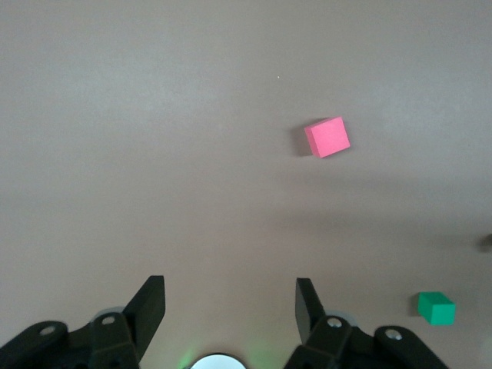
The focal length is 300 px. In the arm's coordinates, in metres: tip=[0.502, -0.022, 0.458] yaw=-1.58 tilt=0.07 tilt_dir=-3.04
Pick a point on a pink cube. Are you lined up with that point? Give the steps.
Pink cube: at (327, 134)
Where the gripper would land: (241, 183)
Gap right in the picture ≈ 0.160 m
Gap up in the picture ≈ 0.095 m
Picture right, in the arm's axes = (cos(yaw), sin(yaw)) = (cos(-1.58), sin(-1.58)) = (-0.009, -1.000)
Picture up, in the arm's axes = (-sin(yaw), cos(yaw)) = (1.000, -0.009)
Move = gap right × picture right + gap up × picture up = 0.160 × (-0.009, -1.000) + 0.095 × (1.000, -0.009) = (0.094, -0.161) m
Target = tip + move = (0.502, -0.022) + (0.094, -0.161) = (0.596, -0.183) m
Length of the move = √(0.094² + (-0.161)²) = 0.186 m
Lined up (within 0.02 m)? 0.186 ≥ 0.02, so no
